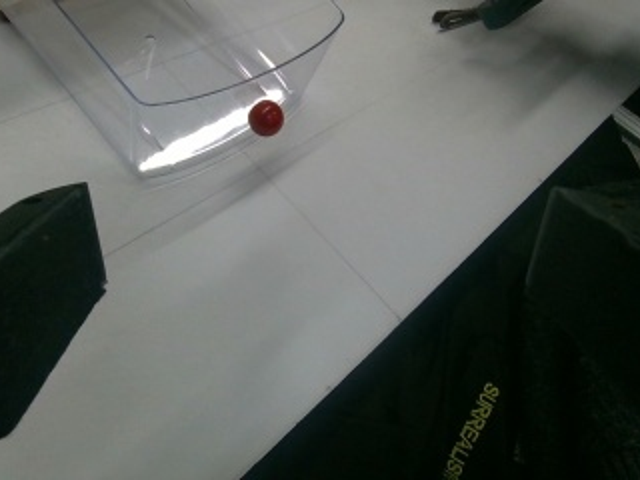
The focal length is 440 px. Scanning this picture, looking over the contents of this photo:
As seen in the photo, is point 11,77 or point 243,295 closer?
point 243,295

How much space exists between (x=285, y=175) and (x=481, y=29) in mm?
241

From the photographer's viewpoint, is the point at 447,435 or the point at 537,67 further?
the point at 537,67

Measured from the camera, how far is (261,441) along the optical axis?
167 mm

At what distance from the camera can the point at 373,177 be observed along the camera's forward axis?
25.1cm

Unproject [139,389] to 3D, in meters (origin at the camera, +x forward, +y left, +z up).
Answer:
(0.162, 0.070, -0.058)

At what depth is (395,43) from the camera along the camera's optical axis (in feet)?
1.05

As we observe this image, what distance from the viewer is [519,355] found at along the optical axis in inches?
10.31

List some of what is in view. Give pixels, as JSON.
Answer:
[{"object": "clear drawer", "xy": [193, 71]}]

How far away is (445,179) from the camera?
0.874 ft

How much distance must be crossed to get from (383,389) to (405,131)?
15.6cm

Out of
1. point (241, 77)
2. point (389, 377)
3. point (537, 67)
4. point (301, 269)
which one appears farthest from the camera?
point (537, 67)

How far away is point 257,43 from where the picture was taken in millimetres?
281

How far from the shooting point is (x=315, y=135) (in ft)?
0.83

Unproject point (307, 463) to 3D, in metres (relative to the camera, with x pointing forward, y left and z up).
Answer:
(0.196, 0.006, -0.101)

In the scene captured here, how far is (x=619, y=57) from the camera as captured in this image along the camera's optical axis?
0.40m

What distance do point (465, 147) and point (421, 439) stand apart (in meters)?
0.18

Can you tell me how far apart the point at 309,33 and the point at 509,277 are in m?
0.21
